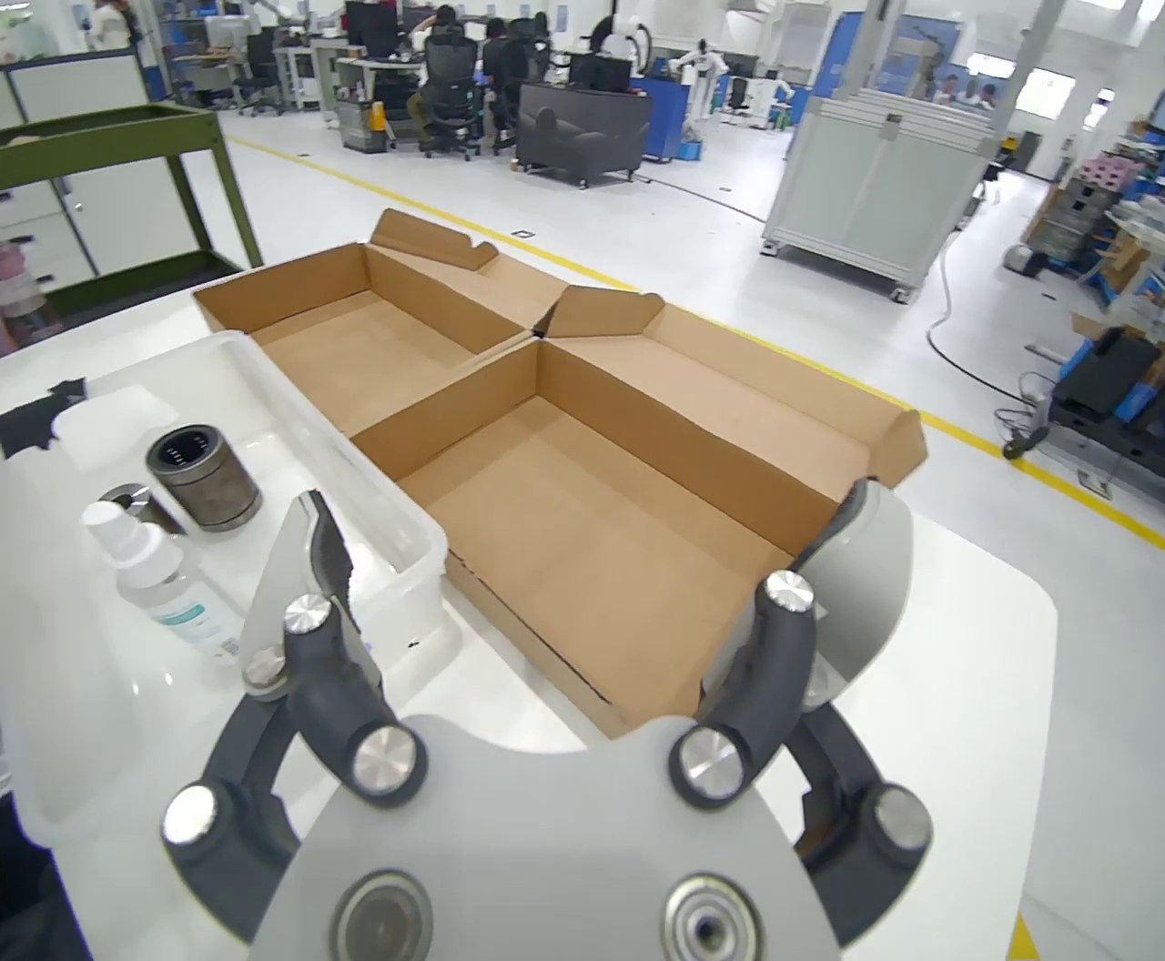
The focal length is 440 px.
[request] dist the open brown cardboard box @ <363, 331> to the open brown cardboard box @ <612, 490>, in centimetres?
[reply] 38.0 cm
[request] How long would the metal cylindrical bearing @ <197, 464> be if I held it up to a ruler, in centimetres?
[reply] 8.5 cm
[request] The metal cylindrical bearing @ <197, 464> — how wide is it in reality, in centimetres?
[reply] 5.0 cm
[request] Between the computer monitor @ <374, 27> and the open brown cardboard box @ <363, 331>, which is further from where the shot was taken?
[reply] the computer monitor
